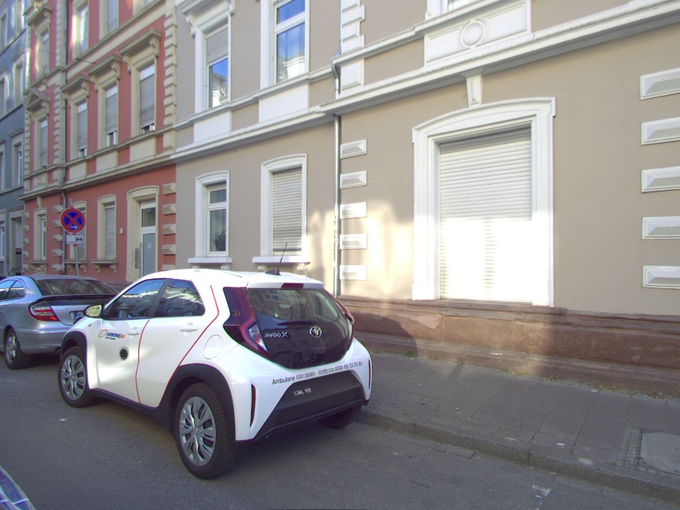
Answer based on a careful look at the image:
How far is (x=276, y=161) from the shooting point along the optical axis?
29.1 feet

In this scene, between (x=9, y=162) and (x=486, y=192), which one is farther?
(x=9, y=162)

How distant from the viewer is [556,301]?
557 centimetres

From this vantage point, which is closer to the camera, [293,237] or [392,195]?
[392,195]

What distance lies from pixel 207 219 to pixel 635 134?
28.7 ft

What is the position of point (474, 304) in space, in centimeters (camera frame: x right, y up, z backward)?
(200, -71, -638)

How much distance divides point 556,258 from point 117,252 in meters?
12.2

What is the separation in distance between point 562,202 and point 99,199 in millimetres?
13604

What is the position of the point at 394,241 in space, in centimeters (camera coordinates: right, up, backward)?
(88, 22, -695)

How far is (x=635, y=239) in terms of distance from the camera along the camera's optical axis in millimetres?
5089

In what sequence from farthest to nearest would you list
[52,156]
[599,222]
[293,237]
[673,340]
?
[52,156] → [293,237] → [599,222] → [673,340]

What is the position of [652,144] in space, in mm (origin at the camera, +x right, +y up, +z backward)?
(3561, 1232, -5006)

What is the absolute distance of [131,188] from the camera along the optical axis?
12.5 m

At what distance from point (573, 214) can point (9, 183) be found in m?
23.5

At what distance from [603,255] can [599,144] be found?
1.30 meters

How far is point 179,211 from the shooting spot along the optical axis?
1098 centimetres

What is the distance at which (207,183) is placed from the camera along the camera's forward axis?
408 inches

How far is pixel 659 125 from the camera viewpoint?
4970mm

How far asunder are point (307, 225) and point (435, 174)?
9.10 ft

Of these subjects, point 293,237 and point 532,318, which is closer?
point 532,318

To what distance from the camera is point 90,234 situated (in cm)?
1419

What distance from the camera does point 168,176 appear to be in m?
11.3

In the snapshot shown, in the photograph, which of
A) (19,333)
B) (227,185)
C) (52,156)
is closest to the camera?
(19,333)
